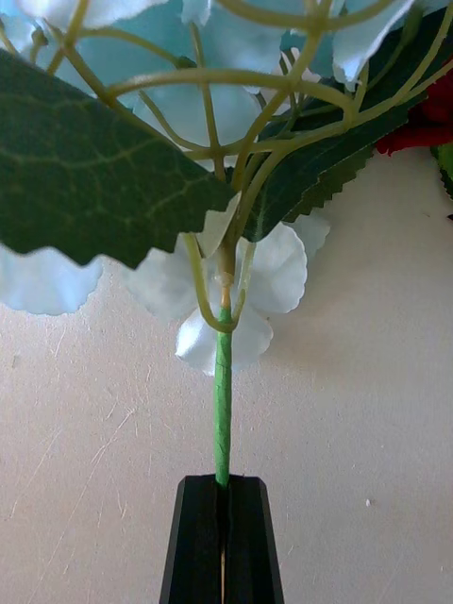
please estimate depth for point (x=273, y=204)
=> 94 millimetres
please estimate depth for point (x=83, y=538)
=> 123 millimetres
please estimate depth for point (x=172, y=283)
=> 114 millimetres
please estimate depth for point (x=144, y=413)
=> 129 millimetres
